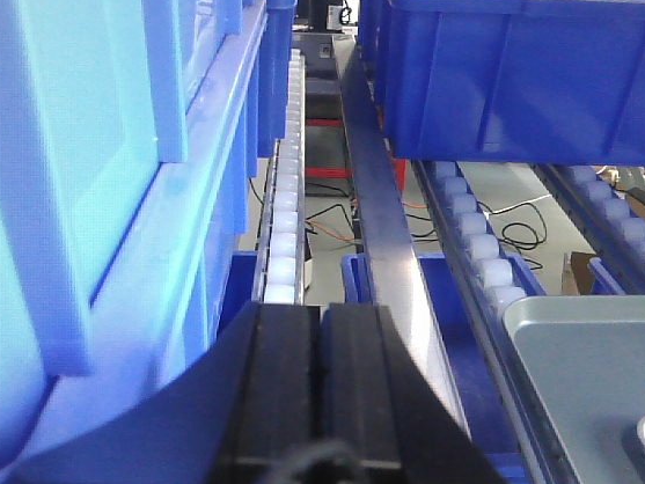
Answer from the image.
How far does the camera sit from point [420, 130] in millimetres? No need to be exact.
About 599 mm from the camera.

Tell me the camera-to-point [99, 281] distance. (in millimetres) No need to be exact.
Depth: 170 mm.

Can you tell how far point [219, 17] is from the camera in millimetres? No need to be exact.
353 mm.

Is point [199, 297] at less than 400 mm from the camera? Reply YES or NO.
YES

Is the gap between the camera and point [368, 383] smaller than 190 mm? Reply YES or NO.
YES

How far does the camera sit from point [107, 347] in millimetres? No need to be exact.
Its depth is about 150 mm.

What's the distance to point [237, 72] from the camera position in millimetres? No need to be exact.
Approximately 331 mm.

